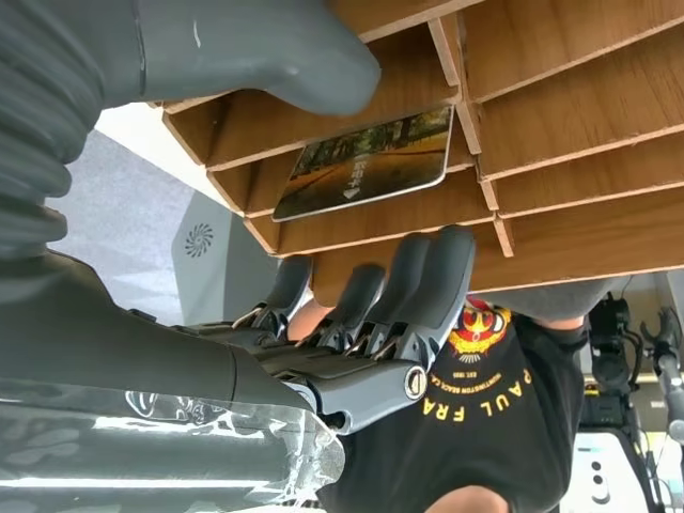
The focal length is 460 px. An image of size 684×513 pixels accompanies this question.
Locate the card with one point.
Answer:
[369, 162]

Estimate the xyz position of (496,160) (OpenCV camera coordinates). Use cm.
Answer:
(4.9, -3.1, 14.4)

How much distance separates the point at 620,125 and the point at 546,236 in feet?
0.188

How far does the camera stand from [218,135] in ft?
0.584

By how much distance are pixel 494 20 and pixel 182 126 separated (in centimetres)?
11.0

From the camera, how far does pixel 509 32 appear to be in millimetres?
137

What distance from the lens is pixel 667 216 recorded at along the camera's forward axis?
0.514ft

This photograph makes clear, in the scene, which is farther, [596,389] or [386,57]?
[596,389]

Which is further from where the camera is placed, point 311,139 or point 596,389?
point 596,389

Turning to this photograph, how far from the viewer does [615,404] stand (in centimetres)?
150.6

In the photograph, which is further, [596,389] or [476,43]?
[596,389]

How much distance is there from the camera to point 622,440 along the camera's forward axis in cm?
142.0

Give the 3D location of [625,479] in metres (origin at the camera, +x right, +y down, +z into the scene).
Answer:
(0.886, 0.696, 1.351)

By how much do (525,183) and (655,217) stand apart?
50 millimetres

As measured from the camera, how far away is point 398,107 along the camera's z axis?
0.466ft

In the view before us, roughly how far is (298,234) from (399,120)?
7.8cm

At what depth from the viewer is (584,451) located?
4.757 ft

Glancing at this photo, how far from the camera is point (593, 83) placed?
136mm
